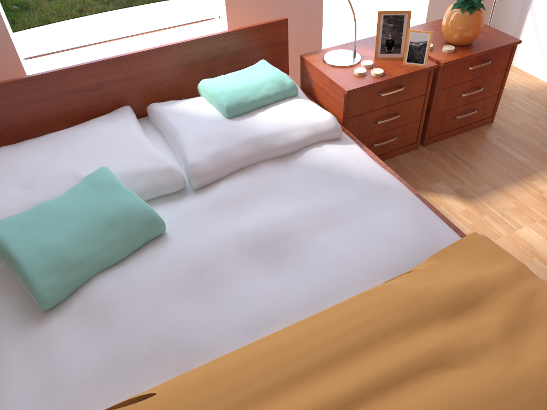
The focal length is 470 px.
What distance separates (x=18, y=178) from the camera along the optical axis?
5.08 feet

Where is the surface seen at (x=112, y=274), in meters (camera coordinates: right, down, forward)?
(-0.45, 0.19, 1.31)

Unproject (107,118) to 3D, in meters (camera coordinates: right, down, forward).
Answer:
(-0.64, -0.33, 1.82)

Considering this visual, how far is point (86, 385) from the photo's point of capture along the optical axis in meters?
1.09

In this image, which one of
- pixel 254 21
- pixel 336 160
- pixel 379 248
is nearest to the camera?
pixel 379 248

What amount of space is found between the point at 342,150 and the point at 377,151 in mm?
478

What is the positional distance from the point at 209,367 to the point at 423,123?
1.58 m

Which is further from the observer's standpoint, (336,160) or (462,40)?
(462,40)

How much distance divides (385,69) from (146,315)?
1357 millimetres

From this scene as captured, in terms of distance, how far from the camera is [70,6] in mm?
3734

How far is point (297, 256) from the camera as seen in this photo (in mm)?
1356

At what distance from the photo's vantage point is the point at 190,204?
1538mm

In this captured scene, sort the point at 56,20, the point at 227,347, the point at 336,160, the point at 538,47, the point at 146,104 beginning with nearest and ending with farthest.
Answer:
the point at 227,347
the point at 336,160
the point at 146,104
the point at 538,47
the point at 56,20

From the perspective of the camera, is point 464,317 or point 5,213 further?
point 5,213

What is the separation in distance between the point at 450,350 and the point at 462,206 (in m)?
0.98

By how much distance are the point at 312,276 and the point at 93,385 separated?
601 mm

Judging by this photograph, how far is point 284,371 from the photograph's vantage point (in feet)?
3.46

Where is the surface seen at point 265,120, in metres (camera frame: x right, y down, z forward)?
(-0.03, -0.31, 1.75)

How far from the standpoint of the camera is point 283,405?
1005mm

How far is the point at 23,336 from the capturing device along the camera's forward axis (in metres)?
1.18

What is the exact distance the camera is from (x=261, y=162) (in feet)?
5.52

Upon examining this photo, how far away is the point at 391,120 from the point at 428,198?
0.36 m

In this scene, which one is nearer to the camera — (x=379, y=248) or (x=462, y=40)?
(x=379, y=248)
